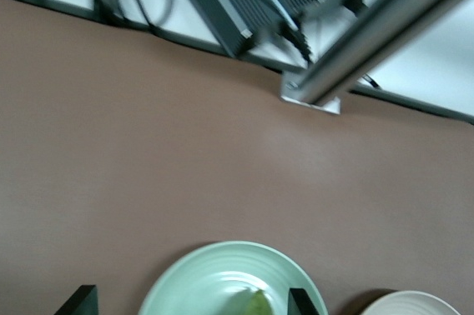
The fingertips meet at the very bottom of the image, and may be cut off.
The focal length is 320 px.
Euclidean distance, fingertips → the plate seen at (203, 293)? Use meters.
Approximately 0.166 metres.
